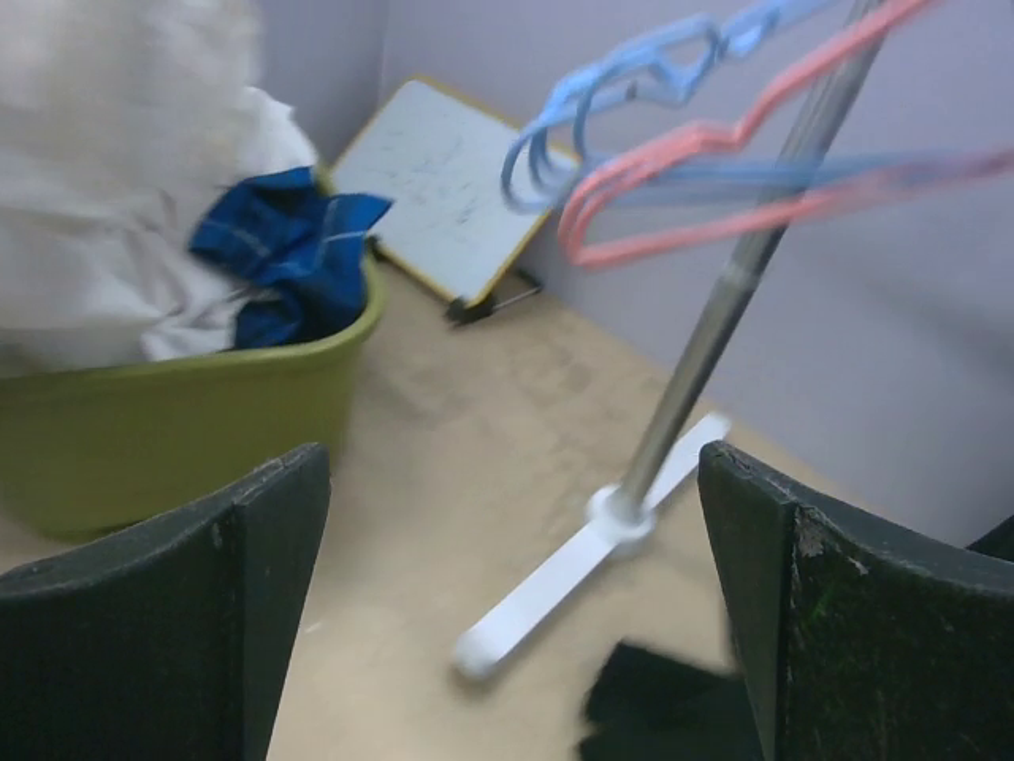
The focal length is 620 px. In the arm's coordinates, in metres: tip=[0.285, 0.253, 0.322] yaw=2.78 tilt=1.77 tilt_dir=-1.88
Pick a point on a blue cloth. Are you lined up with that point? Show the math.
Blue cloth: pixel (295, 254)
Where the gripper would land if lowered straight down: below the image
Error right in the image ~ -0.135 m
Error up in the image ~ 0.324 m
Image right, in the arm's axes = (cos(yaw), sin(yaw)) = (cos(2.78), sin(2.78)) = (-0.935, 0.354)
Image up, in the arm's axes = (-sin(yaw), cos(yaw)) = (-0.354, -0.935)
Move = error right * image right + error up * image up = -0.135 * (-0.935, 0.354) + 0.324 * (-0.354, -0.935) = (0.012, -0.351) m
Target = tip + move = (0.285, 0.253) + (0.012, -0.351) = (0.297, -0.098) m
Length of the move = sqrt(0.012**2 + (-0.351)**2) = 0.351 m
Lined up (within 0.02 m)? 0.351 >= 0.02, so no
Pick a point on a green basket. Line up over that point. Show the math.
Green basket: pixel (175, 413)
Where the gripper would land if lowered straight down: below the image
Error right in the image ~ -0.159 m
Error up in the image ~ 0.164 m
Image right, in the arm's axes = (cos(yaw), sin(yaw)) = (cos(2.78), sin(2.78)) = (-0.935, 0.354)
Image up, in the arm's axes = (-sin(yaw), cos(yaw)) = (-0.354, -0.935)
Move = error right * image right + error up * image up = -0.159 * (-0.935, 0.354) + 0.164 * (-0.354, -0.935) = (0.091, -0.210) m
Target = tip + move = (0.285, 0.253) + (0.091, -0.210) = (0.376, 0.043) m
Length of the move = sqrt(0.091**2 + (-0.210)**2) = 0.229 m
Lined up to begin with (within 0.02 m)? 0.229 >= 0.02, so no
